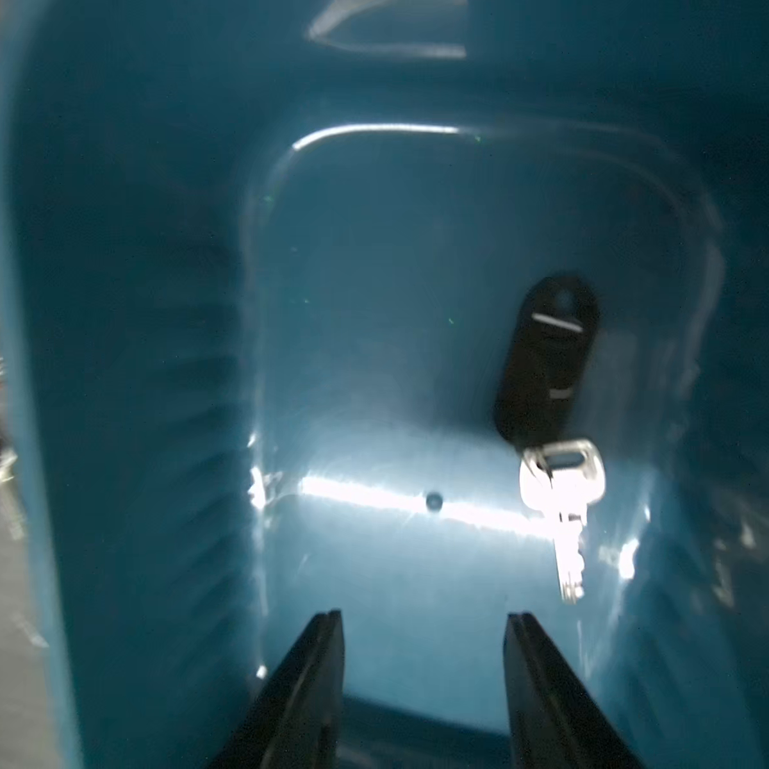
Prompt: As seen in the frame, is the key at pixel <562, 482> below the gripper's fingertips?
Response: No

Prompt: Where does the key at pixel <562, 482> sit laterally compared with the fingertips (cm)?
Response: Right: 3.8 cm

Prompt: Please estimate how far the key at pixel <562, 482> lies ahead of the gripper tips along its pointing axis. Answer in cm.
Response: 4.5 cm

